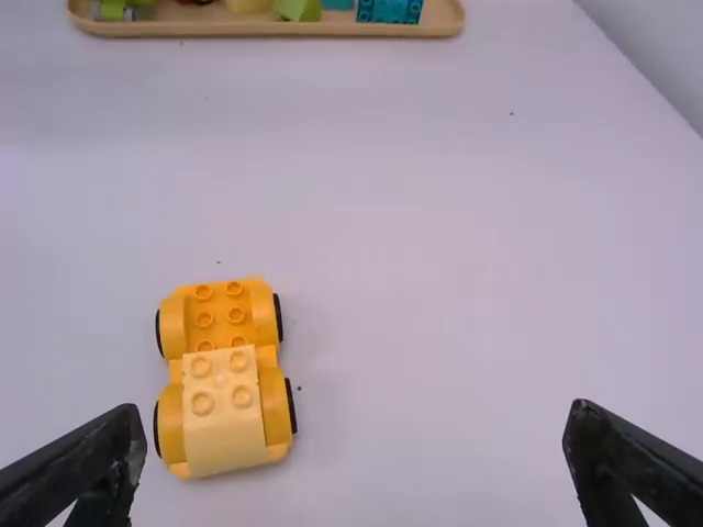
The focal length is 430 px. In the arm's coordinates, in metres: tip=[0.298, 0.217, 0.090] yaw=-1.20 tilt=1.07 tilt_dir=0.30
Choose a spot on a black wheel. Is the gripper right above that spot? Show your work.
Black wheel: pixel (277, 302)
Going straight down, the gripper lands at: (321, 502)
Offset right in the picture ≈ -0.028 m
Offset up in the picture ≈ 0.090 m
Picture right, in the arm's axes = (cos(yaw), sin(yaw)) = (cos(-1.20), sin(-1.20)) = (0.362, -0.932)
Picture up, in the arm's axes = (-sin(yaw), cos(yaw)) = (0.932, 0.362)
Move = offset right · picture right + offset up · picture up = -0.028 · (0.362, -0.932) + 0.090 · (0.932, 0.362) = (0.074, 0.059) m
Target = tip + move = (0.298, 0.217) + (0.074, 0.059) = (0.372, 0.276) m
Length of the move = √(0.074² + 0.059²) = 0.095 m
Lined up (within 0.02 m)? 0.095 ≥ 0.02, so no
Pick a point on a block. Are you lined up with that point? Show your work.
Block: pixel (303, 15)
Going straight down, the gripper lands at: (321, 502)
Offset right in the picture ≈ -0.034 m
Offset up in the picture ≈ 0.398 m
Picture right, in the arm's axes = (cos(yaw), sin(yaw)) = (cos(-1.20), sin(-1.20)) = (0.362, -0.932)
Picture up, in the arm's axes = (-sin(yaw), cos(yaw)) = (0.932, 0.362)
Move = offset right · picture right + offset up · picture up = -0.034 · (0.362, -0.932) + 0.398 · (0.932, 0.362) = (0.359, 0.176) m
Target = tip + move = (0.298, 0.217) + (0.359, 0.176) = (0.657, 0.393) m
Length of the move = √(0.359² + 0.176²) = 0.400 m
Lined up (within 0.02 m)? 0.400 ≥ 0.02, so no
